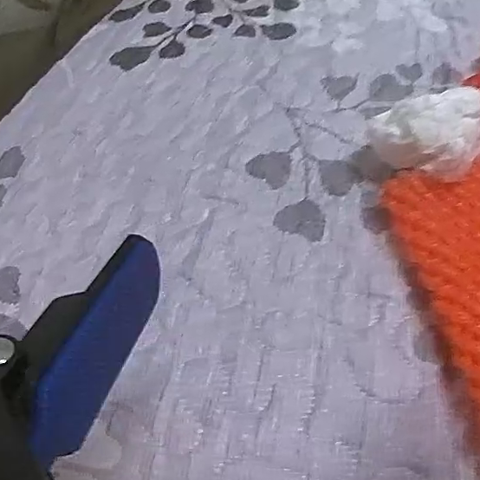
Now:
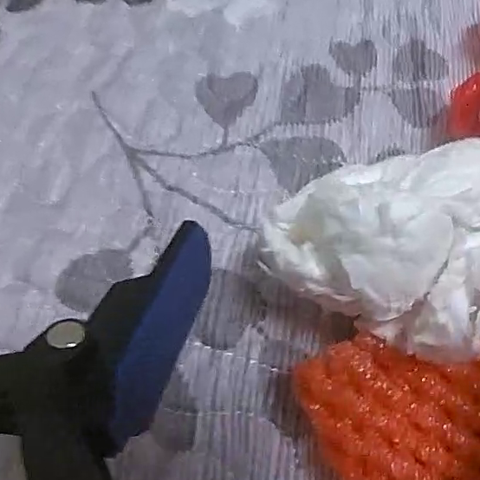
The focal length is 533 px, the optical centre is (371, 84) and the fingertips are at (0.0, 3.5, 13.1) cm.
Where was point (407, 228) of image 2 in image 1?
[437, 107]
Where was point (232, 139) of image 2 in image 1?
[343, 106]
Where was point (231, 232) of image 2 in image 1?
[344, 146]
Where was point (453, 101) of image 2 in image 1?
[463, 85]
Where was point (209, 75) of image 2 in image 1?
[327, 77]
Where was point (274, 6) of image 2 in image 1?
[361, 44]
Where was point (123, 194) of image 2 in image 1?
[283, 128]
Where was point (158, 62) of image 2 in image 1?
[295, 70]
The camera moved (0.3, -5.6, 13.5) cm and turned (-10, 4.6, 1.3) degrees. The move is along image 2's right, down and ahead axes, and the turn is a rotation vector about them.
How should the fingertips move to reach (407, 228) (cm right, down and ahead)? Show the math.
Same point in image 1: (437, 107)
Lens distortion: small
Corrected for the turn = (437, 107) rotated by (10, -4.6, -1.3) degrees = (394, 13)
Shift in y = 13 - 228 = -215 px
Pixels from centre = 13 - 84 = -71 px
Depth = (focal length * move down - pixels from centre * move ahead) / shift = (533 * (-5.6) - (-71) * 13.5) / (-215) = (-2984.8 - (-958.5)) / (-215) = -2026.3 / (-215) = 9.4 cm
Right of the camera = (x - centre x) * depth / focal length = (407 - 371) * 9.4 / 533 = 0.6 cm
Down from the camera = (y - centre y) * depth / focal length = (228 - 84) * 9.4 / 533 = 2.5 cm
Offset = (right, down, depth) - fingertips = (0.6, 2.5, 9.4) - (0.0, 3.5, 13.1) = (0.6, -1.0, -3.7) cm
If I closed now, would that point be between the fingertips? no
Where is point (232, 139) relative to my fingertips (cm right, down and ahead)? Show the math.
Same point in image 1: (343, 106)
Lens distortion: small
Corrected for the turn = (343, 106) rotated by (10, -4.6, -1.3) degrees = (299, 13)
Shift in y = 13 - 139 = -126 px
Pixels from centre = 13 - 84 = -71 px
Depth = (focal length * move down - pixels from centre * move ahead) / shift = (533 * (-5.6) - (-71) * 13.5) / (-126) = (-2984.8 - (-958.5)) / (-126) = -2026.3 / (-126) = 16.1 cm
Right of the camera = (x - centre x) * depth / focal length = (232 - 371) * 16.1 / 533 = -4.2 cm
Down from the camera = (y - centre y) * depth / focal length = (139 - 84) * 16.1 / 533 = 1.7 cm
Offset = (right, down, depth) - fingertips = (-4.2, 1.7, 16.1) - (0.0, 3.5, 13.1) = (-4.2, -1.8, 3.0) cm
If I closed now, would that point be between the fingertips? no
